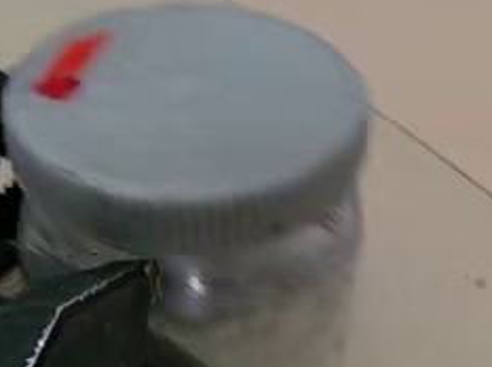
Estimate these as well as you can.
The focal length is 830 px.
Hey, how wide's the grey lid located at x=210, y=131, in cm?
5.3
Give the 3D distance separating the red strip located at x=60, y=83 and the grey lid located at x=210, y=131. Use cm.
2.6
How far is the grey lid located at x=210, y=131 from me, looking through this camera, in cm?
11.6
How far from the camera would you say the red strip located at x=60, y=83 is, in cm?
12.4
